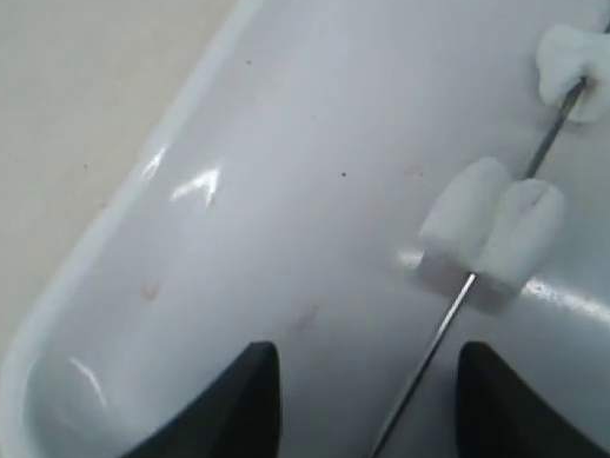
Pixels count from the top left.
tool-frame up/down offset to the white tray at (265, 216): up by 0.025 m
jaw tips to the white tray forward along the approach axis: 0.035 m
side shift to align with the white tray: left by 0.026 m
